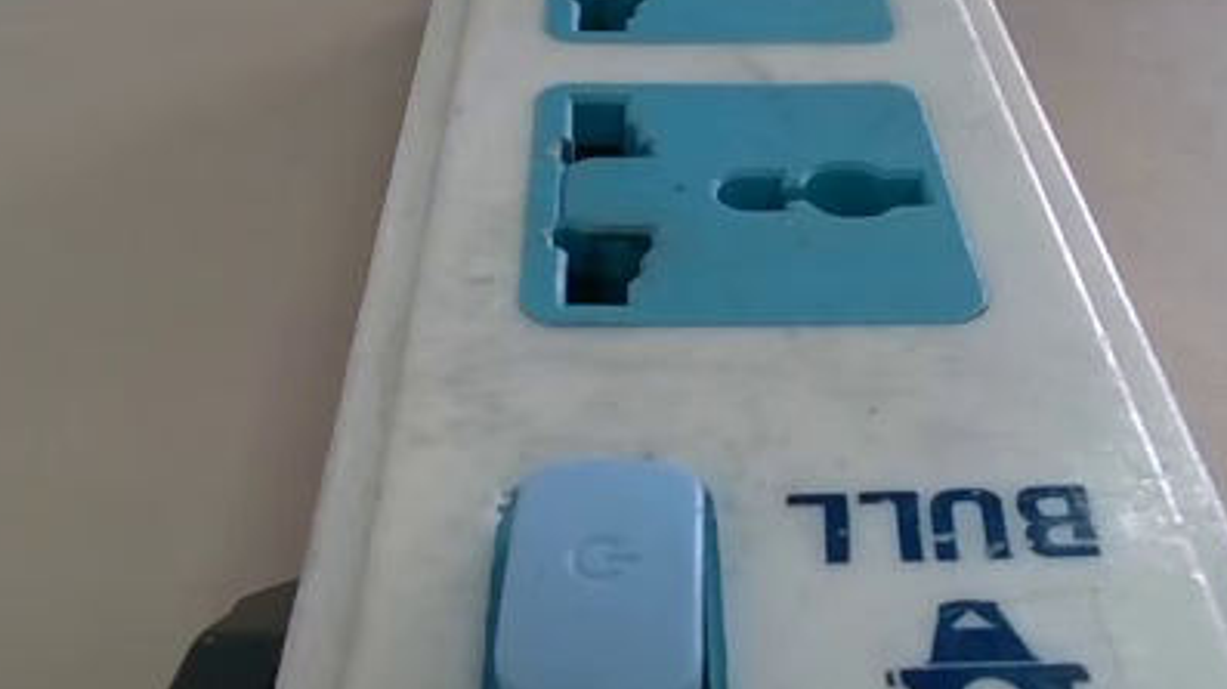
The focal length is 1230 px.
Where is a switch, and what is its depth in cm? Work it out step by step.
Location: (601, 616)
Edge pixels: (499, 607), (703, 607)
Span in pixels = 703 - 499 = 204 px
Physical span ≈ 1.1 cm
Depth = focal length · physical span / span in pixels = 1230 · 1.1 / 204 = 6.6 cm
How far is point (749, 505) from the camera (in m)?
0.074
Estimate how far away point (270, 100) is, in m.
0.175
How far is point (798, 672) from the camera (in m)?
0.067
